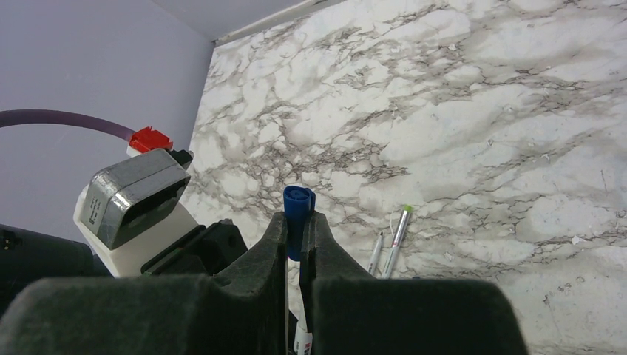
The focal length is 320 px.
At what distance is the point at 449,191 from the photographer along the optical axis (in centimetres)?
39.4

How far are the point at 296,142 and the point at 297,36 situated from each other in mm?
230

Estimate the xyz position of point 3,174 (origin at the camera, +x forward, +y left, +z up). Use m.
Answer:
(0.540, 0.532, 0.008)

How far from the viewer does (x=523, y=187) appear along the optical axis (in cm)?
35.0

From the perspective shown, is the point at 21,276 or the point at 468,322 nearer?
the point at 468,322

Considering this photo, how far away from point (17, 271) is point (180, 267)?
0.088 m

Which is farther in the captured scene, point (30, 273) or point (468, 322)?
point (30, 273)

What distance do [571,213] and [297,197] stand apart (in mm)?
325

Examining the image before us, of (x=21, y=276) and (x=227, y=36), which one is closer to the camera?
(x=21, y=276)

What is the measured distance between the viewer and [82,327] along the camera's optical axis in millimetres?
31

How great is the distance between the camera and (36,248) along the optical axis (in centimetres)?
18.5

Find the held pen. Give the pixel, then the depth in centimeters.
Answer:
[297, 222], 13.2 centimeters

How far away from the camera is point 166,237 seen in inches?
7.46

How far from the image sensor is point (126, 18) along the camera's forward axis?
68.9 centimetres

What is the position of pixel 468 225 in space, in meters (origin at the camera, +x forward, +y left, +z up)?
(0.372, -0.178, -0.053)

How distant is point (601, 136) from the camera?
0.321 meters

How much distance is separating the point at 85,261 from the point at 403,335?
0.785 feet

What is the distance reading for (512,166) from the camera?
36.1cm
